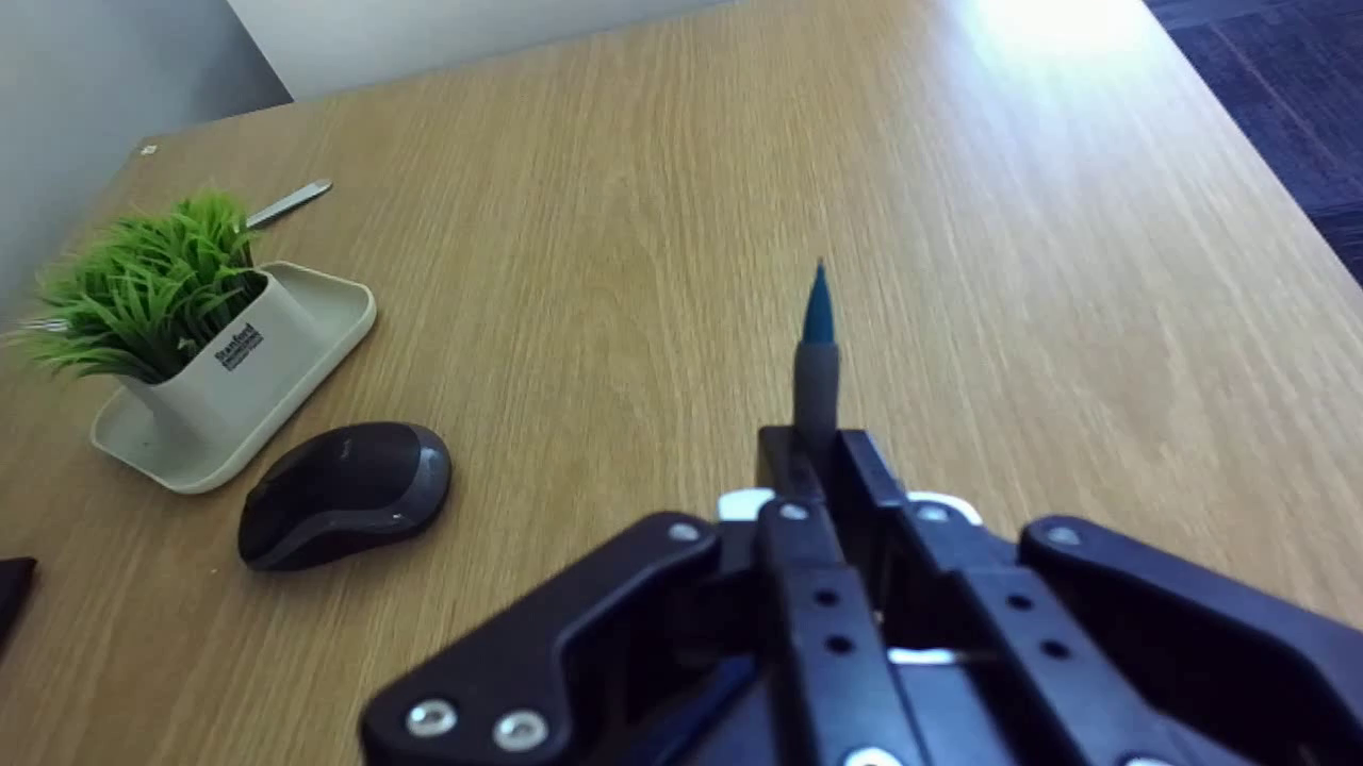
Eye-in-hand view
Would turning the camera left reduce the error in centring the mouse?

yes

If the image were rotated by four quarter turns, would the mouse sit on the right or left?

left

